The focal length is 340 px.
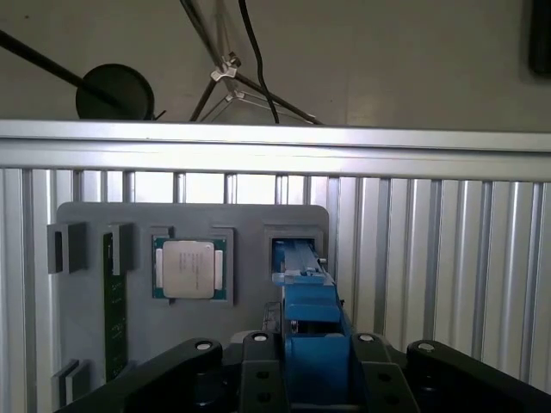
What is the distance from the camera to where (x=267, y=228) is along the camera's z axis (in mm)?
243

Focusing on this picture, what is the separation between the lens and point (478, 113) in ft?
3.51

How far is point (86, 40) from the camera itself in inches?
41.55

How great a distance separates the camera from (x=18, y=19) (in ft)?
3.45

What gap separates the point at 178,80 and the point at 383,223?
3.232ft

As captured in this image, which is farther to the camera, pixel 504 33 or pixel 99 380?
pixel 504 33

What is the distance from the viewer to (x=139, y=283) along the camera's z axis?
25.6 cm

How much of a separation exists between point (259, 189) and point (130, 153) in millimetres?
104

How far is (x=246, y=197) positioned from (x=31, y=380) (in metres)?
0.23

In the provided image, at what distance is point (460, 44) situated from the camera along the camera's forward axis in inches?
41.70

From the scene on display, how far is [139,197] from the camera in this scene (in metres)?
0.26

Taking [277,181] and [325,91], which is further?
[325,91]

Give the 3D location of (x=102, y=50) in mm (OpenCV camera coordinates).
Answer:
(-552, -501, 1058)

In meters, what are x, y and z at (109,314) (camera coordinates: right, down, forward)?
(-0.120, 0.076, 0.240)

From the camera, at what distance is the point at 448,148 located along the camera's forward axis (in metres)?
0.26

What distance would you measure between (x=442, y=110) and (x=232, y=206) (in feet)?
3.40

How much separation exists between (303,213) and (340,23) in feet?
3.31

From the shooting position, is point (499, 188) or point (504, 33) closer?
point (499, 188)

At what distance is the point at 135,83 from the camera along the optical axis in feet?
3.38

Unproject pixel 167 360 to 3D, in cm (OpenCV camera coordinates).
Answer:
(-2.9, 4.1, 9.0)

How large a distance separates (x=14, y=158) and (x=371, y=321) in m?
0.31
